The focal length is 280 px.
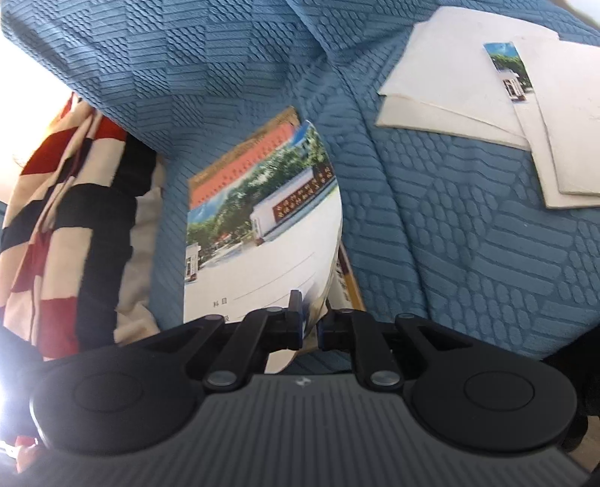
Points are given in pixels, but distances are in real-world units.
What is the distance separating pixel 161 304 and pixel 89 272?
0.121 meters

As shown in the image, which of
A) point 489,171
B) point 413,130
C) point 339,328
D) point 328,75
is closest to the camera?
point 339,328

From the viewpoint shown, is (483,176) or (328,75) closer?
(483,176)

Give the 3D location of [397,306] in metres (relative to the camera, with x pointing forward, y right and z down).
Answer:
(0.175, 0.062, 0.049)

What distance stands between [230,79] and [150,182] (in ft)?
0.808

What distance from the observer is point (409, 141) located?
0.696 feet

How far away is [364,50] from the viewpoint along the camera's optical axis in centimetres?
25.7

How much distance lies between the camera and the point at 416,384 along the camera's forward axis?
0.167ft

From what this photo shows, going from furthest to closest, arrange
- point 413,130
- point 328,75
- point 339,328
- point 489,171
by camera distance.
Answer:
point 328,75, point 413,130, point 489,171, point 339,328

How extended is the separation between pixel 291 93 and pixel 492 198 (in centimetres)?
26.2

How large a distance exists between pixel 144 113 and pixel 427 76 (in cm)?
38.7

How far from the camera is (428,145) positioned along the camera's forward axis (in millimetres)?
202

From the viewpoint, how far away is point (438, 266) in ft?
0.553

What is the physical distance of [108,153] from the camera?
382 mm

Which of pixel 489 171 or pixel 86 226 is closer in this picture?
pixel 489 171

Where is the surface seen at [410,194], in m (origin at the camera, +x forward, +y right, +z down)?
(0.200, 0.080, -0.031)

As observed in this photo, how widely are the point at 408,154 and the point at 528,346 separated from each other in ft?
0.562

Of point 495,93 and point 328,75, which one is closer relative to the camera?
point 495,93

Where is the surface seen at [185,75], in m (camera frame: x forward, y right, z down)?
(0.302, -0.160, -0.214)

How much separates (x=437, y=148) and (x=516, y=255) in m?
0.105

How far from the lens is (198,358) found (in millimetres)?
64

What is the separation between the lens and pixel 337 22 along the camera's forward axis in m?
0.230

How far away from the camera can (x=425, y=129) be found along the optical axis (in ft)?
0.671
